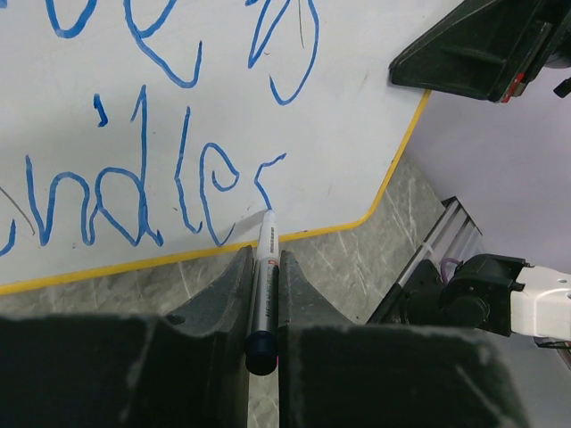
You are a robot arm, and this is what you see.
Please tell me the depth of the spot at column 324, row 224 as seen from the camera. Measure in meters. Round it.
0.26 m or so.

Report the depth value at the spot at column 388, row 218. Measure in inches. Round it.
It's roughly 21 in from the lens.

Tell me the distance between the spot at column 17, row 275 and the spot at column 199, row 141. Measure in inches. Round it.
4 in or so.

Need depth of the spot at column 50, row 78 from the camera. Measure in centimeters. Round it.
The depth is 12 cm.

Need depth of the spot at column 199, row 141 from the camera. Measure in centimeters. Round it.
Maybe 17 cm.

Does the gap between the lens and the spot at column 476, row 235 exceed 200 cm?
no

